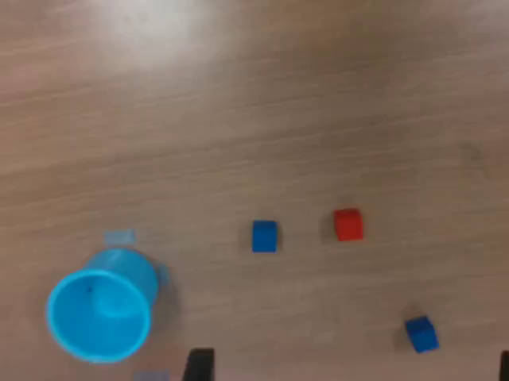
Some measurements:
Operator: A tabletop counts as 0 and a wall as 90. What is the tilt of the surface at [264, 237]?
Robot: approximately 18°
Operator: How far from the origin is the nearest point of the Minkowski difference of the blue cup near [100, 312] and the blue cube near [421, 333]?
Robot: approximately 10.6 inches
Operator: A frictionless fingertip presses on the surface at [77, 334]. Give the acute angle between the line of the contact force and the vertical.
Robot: approximately 88°
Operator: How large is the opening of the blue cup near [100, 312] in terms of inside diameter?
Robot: approximately 3.5 inches
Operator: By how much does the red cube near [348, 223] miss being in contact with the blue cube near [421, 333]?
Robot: approximately 4.9 inches
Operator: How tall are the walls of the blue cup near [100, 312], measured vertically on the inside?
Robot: approximately 2.8 inches
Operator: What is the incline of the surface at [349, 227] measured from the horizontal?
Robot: approximately 4°
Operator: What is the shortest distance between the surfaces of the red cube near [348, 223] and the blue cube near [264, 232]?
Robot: approximately 2.3 inches
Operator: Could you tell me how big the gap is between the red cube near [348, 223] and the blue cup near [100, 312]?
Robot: approximately 7.5 inches
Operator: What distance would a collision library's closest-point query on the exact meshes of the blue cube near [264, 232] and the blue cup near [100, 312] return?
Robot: approximately 4.1 inches
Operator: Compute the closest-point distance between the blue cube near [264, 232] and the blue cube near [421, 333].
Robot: approximately 6.9 inches
